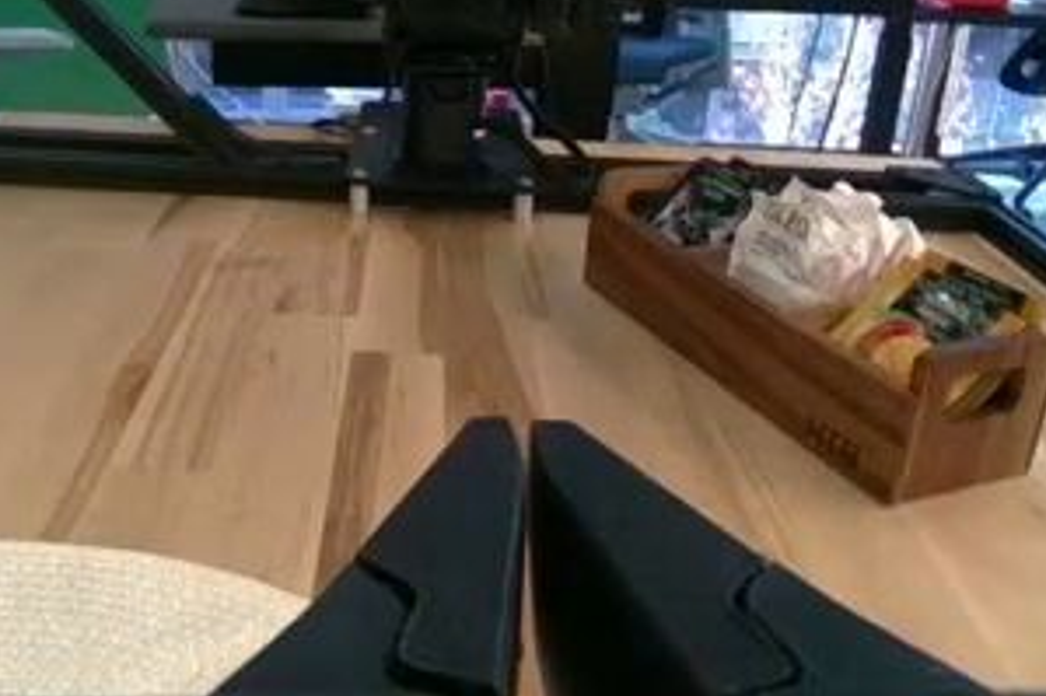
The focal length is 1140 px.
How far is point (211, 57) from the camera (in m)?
0.988
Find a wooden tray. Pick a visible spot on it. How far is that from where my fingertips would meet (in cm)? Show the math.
Where the fingertips would meet: at (542, 465), depth ≈ 10.9 cm
Wooden tray: at (918, 445), depth ≈ 43.3 cm
Ahead = object depth − fingertip depth = 43.3 − 10.9 = 32.4 cm
Right of the fingertips ≈ 17.5 cm
Down from the fingertips ≈ 4.8 cm
Distance = √(ahead² + right² + down²) = √(32.4² + 17.5² + 4.8²) = 37.1 cm
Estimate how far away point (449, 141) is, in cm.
74.1
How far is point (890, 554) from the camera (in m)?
0.413
